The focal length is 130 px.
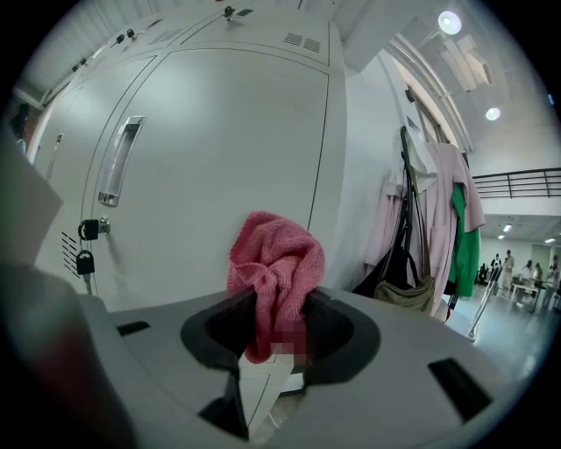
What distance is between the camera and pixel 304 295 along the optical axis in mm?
80

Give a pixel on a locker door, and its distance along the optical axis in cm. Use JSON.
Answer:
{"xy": [236, 158], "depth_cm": 11.0}

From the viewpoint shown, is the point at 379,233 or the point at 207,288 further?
the point at 379,233

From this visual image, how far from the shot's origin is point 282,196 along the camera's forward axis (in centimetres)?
12.0

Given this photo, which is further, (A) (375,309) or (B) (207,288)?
(B) (207,288)

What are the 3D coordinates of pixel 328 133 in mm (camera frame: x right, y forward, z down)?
(54, 129, -100)

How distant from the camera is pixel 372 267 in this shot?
62.1cm

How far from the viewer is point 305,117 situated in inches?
4.84

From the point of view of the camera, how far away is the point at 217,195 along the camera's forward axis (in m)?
0.11

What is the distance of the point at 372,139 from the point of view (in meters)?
0.68

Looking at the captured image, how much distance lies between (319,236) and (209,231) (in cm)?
10.4

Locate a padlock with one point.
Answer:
(85,260)

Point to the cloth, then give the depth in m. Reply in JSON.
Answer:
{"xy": [275, 259], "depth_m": 0.101}

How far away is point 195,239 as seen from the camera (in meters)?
0.10

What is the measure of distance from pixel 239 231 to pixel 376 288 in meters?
0.50

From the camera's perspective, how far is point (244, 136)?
11.1 centimetres

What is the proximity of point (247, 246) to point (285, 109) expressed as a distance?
0.15 metres

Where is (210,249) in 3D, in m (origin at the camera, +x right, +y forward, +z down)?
(-0.062, 0.108, 0.024)

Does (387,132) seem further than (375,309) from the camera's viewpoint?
Yes

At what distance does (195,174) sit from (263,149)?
6.6cm
